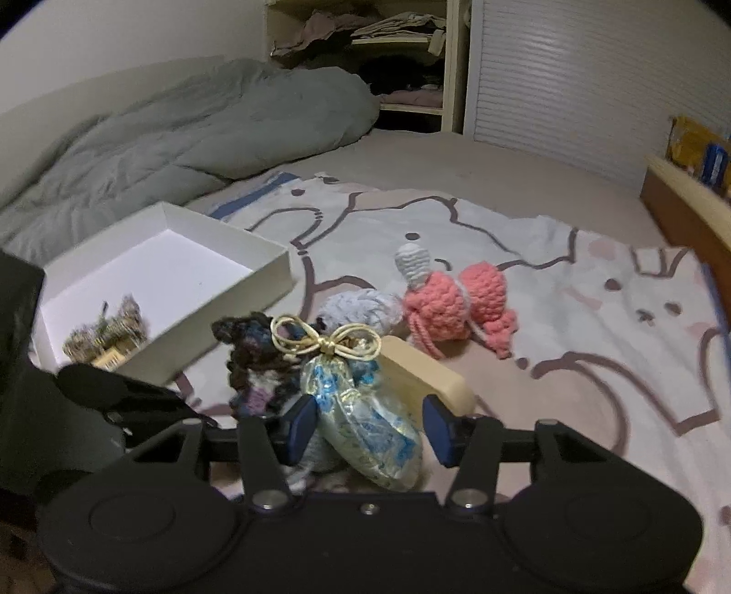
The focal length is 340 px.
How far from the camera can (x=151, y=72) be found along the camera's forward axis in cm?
72.6

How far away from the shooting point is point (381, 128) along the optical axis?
3.607 feet

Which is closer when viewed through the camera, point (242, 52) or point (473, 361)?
point (473, 361)

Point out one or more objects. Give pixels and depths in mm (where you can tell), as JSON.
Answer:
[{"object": "white shallow box", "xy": [174, 292], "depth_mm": 349}, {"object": "cream-coloured bar", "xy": [429, 378], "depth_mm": 210}, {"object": "shiny blue-and-gold pouch", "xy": [365, 421], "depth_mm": 136}, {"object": "printed blanket", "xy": [594, 347], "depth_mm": 266}, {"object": "grey-green duvet", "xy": [182, 128]}]

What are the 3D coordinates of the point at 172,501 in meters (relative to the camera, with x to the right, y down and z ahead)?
(-0.036, 0.033, 0.047)

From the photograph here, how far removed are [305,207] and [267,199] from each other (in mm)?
75

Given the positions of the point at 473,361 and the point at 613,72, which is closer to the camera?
the point at 473,361

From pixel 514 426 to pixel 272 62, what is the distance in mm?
1566

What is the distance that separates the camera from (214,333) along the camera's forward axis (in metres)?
0.216

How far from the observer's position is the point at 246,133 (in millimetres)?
688

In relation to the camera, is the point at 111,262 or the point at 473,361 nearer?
the point at 473,361

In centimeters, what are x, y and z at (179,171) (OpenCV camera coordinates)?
(-39.1, -29.4, 55.7)

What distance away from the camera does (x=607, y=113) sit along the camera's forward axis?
0.696 m

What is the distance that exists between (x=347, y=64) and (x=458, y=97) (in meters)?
0.566

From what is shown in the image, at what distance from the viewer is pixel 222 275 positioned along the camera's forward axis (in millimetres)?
374

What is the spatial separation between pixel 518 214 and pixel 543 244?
0.128 m

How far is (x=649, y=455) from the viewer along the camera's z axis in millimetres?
174

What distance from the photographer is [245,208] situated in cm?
50.5
